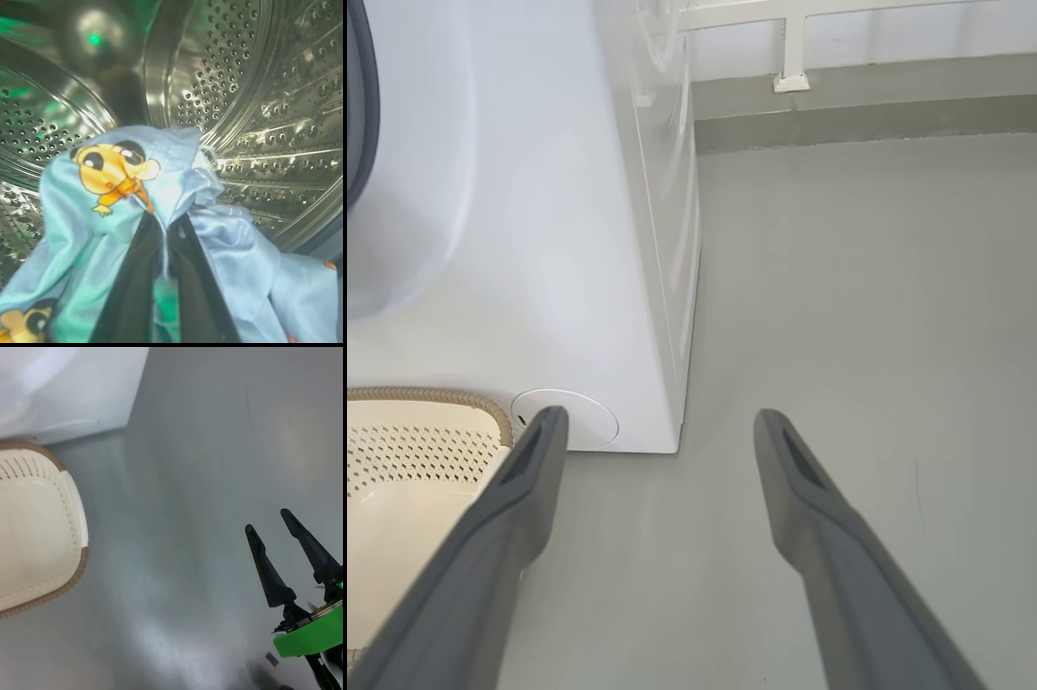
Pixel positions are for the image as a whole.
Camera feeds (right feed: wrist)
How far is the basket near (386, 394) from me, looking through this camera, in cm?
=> 42.9 cm
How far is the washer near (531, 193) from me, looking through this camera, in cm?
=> 27.1 cm
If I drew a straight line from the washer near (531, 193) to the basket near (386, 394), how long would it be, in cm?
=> 29.2 cm
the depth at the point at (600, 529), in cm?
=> 46.2 cm
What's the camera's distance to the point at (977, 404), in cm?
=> 52.1 cm
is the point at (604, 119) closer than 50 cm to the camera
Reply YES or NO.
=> YES
